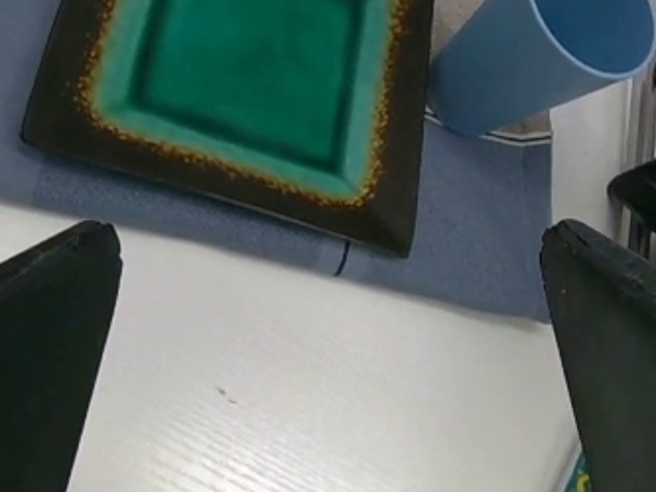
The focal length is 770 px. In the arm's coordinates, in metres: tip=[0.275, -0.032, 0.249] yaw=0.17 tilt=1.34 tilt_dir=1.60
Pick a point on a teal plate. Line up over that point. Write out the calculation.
Teal plate: at (239, 50)
Going straight down, the gripper lands at: (71, 381)
Offset right in the image ≈ 0.060 m
Offset up in the image ≈ 0.175 m
Image right, in the arm's axes = (cos(yaw), sin(yaw)) = (cos(0.17), sin(0.17)) = (0.986, 0.169)
Image up, in the arm's axes = (-sin(yaw), cos(yaw)) = (-0.169, 0.986)
Move = offset right × image right + offset up × image up = 0.060 × (0.986, 0.169) + 0.175 × (-0.169, 0.986) = (0.030, 0.183) m
Target = tip + move = (0.275, -0.032) + (0.030, 0.183) = (0.305, 0.151) m
Distance to move = √(0.030² + 0.183²) = 0.185 m
Lined up to begin with (within 0.02 m)? 0.185 ≥ 0.02, so no
